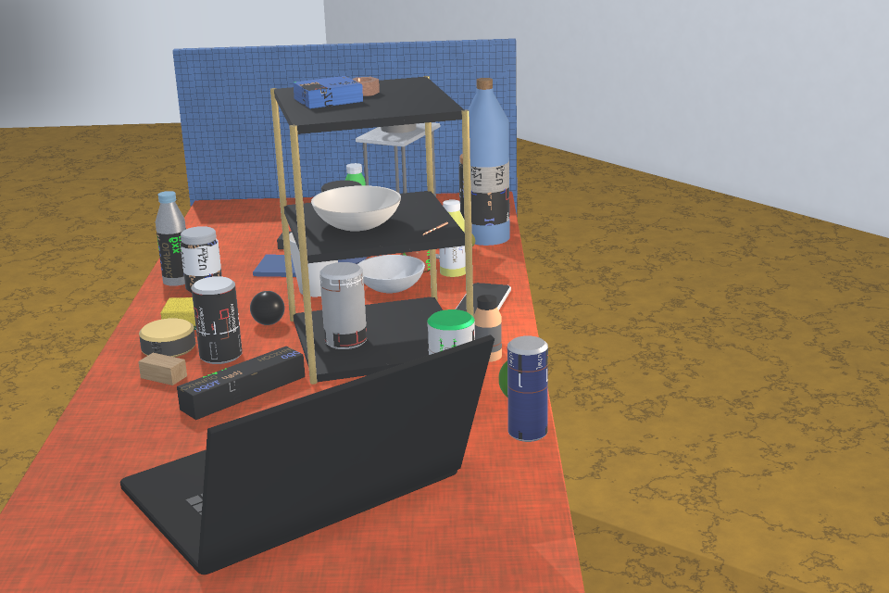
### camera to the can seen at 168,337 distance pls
185 cm.

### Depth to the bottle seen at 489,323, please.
179 cm.

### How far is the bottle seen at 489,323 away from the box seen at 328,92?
42 cm.

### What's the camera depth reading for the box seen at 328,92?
171 cm.

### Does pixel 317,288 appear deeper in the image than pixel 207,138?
No.

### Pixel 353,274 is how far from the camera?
180 cm.

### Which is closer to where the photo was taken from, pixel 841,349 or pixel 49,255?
Pixel 841,349.

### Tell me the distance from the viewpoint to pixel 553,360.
360 cm.

